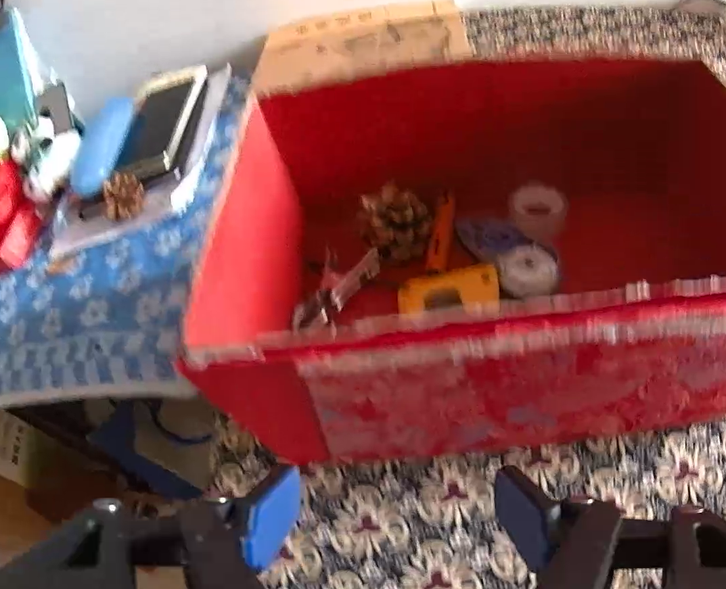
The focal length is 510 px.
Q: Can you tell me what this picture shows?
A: A robot gripper faces an open red box holding a pine cone, a roll of tape and other small items, beside a cloth-covered surface with more objects on it.
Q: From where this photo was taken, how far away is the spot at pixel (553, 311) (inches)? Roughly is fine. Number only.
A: 6
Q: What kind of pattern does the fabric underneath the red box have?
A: A repeating floral pattern
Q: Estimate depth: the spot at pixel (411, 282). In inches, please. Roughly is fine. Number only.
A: 12
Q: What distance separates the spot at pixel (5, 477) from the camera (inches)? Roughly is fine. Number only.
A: 34
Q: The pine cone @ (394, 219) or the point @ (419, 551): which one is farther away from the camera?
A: pine cone
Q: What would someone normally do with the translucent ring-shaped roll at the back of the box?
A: Stick things together
